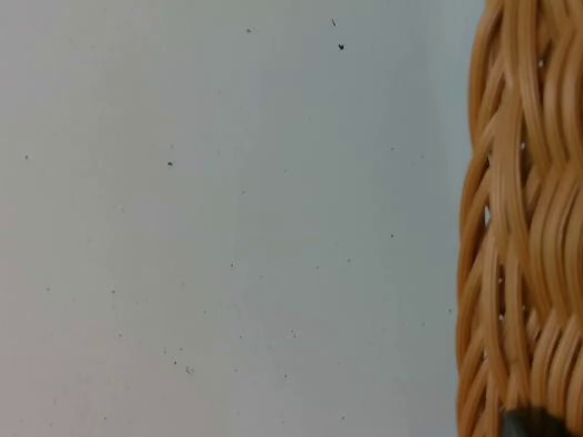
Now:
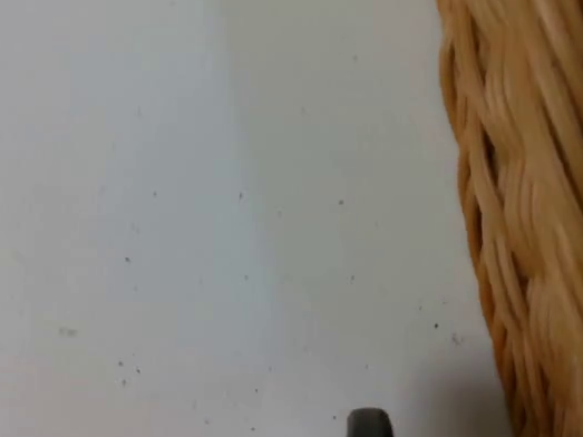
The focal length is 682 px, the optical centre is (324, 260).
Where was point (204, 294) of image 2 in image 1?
[26, 346]
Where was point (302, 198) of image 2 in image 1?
[90, 289]
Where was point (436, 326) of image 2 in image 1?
[176, 362]
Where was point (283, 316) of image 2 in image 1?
[76, 358]
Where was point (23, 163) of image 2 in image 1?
out of view
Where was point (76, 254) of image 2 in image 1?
out of view
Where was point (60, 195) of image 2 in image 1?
out of view
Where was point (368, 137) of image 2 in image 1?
[133, 253]
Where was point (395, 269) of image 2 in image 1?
[150, 329]
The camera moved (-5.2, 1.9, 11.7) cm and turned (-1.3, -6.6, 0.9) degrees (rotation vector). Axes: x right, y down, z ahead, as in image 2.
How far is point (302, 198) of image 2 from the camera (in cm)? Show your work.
In image 1: (90, 289)
Lens distortion: small
With the camera's turn undone = (90, 289) rotated by (1.3, 6.6, -0.9) degrees = (175, 276)
Shift in x = 175 − 302 = -127 px
Pixels from centre = 175 − 324 = -149 px
Depth = (focal length × move right − pixels from centre × move ahead) ÷ shift = (682 × (-5.2) − (-149) × 11.7) ÷ (-127) = (-3546.4 − (-1743.3)) ÷ (-127) = -1803.1 ÷ (-127) = 14.2 cm
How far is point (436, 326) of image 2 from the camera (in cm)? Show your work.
In image 1: (176, 362)
Lens distortion: small
With the camera's turn undone = (176, 362) rotated by (1.3, 6.6, -0.9) degrees = (258, 346)
Shift in x = 258 − 436 = -178 px
Pixels from centre = 258 − 324 = -66 px
Depth = (focal length × move right − pixels from centre × move ahead) ÷ shift = (682 × (-5.2) − (-66) × 11.7) ÷ (-178) = (-3546.4 − (-772.2)) ÷ (-178) = -2774.2 ÷ (-178) = 15.6 cm
